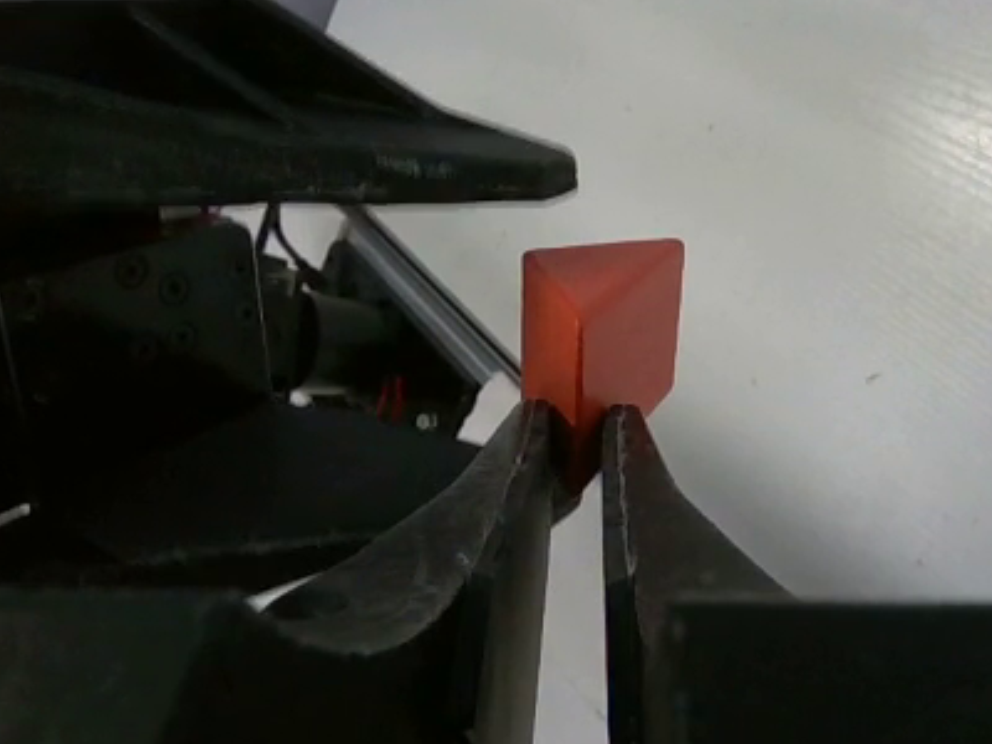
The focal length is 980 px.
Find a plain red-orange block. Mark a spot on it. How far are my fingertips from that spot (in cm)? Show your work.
Where the fingertips would meet: pixel (578, 426), depth: about 14.9 cm
Plain red-orange block: pixel (603, 306), depth: about 13.6 cm
Ahead = object depth - fingertip depth = 13.6 - 14.9 = -1.3 cm
Right of the fingertips: about 0.4 cm
Down from the fingertips: about -1.8 cm
Distance = sqrt(ahead^2 + right^2 + down^2) = sqrt((-1.3)^2 + 0.4^2 + (-1.8)^2) = 2.3 cm
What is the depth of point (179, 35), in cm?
15.6
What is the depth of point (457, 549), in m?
0.088
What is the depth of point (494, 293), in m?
0.569
